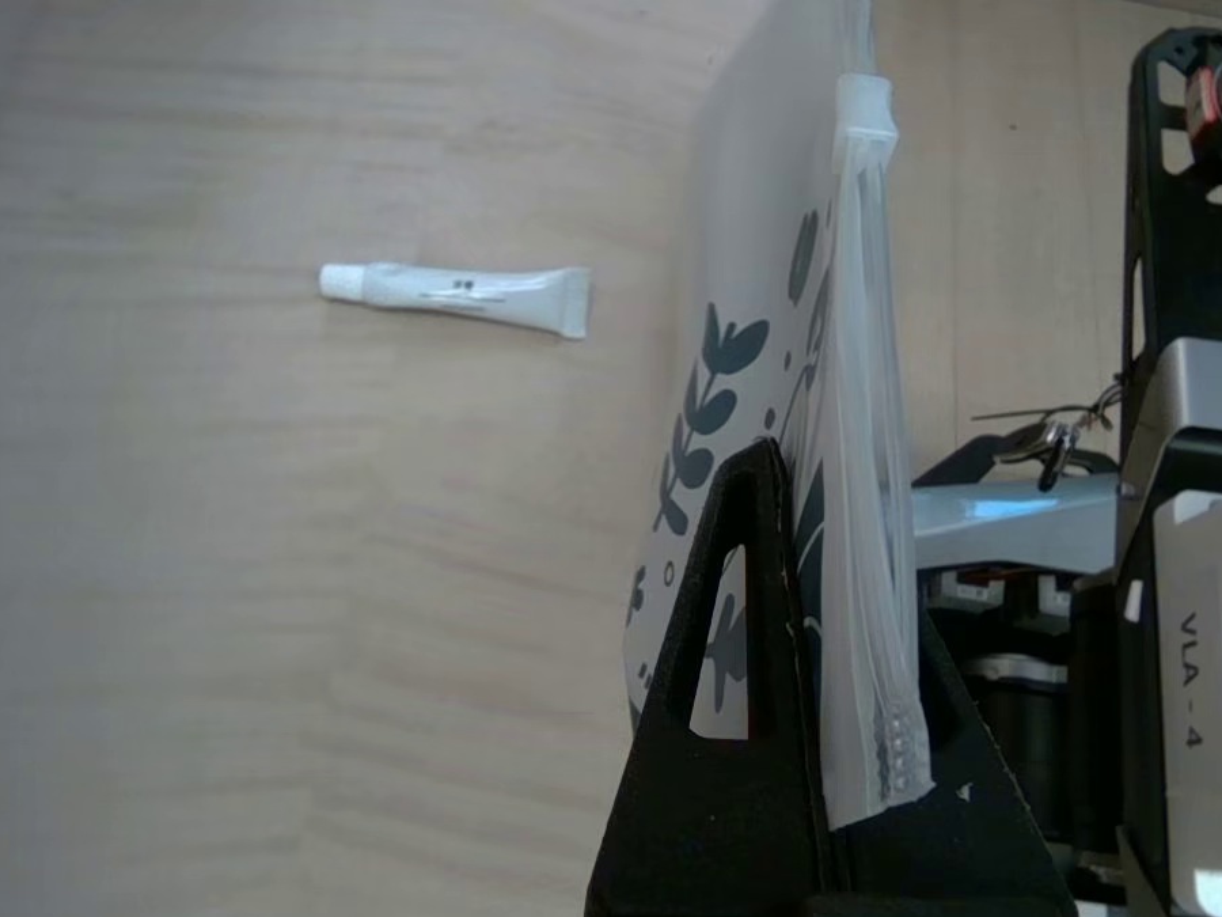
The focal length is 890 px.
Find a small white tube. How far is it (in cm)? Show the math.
Pixel: (455, 292)
Edges: (321, 296), (587, 304)
Size in pixels = sqrt((587 - 321)^2 + (304 - 296)^2) = 266 px
True size: about 7.5 cm
Depth = focal length * true size / size in pixels = 890 * 7.5 / 266 = 25.1 cm
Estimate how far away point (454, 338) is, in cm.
25.5
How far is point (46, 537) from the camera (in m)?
0.225
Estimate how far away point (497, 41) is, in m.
0.290
